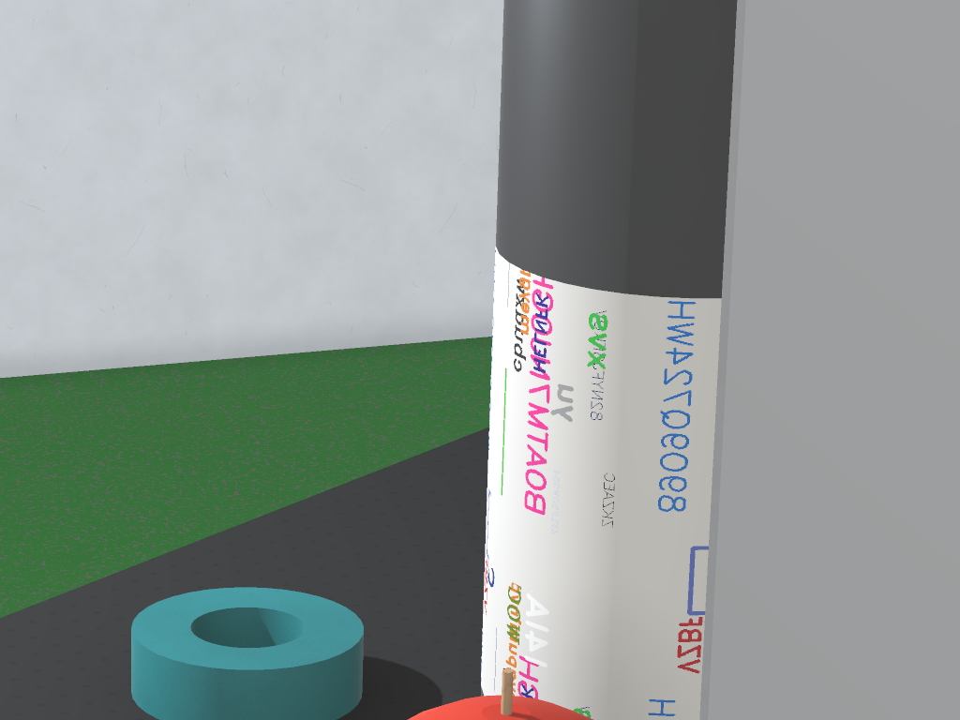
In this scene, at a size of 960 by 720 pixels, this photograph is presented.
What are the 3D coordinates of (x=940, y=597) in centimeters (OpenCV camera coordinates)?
(8.9, 4.6, 68.4)

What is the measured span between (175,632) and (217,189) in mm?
2580

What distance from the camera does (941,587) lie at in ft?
2.241

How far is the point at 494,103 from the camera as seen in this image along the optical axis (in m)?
3.640

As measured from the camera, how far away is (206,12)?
11.460 feet

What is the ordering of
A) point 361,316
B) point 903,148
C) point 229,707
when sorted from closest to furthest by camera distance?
1. point 903,148
2. point 229,707
3. point 361,316

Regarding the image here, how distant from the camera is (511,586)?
34.21 inches

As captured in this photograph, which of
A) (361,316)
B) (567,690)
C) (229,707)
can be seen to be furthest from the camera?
(361,316)

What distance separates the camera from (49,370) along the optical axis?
11.591 ft

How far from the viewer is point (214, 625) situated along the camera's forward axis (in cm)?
100.5

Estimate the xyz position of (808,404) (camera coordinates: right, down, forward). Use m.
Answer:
(0.064, 0.009, 0.687)

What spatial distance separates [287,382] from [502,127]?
268.4 cm

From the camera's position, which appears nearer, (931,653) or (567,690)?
(931,653)

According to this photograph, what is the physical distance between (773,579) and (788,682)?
21mm

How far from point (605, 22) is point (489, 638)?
16.6 cm

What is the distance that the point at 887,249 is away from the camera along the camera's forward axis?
2.203ft

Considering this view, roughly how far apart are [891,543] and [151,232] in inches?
113.46

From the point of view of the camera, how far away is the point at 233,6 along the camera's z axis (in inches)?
137.87

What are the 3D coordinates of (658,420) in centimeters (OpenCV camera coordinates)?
(4.2, 1.4, 83.5)

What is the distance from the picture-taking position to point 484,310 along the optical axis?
3701 mm

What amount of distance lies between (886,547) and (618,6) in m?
0.177

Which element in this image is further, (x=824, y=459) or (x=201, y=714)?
(x=201, y=714)

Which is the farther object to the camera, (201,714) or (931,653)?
(201,714)
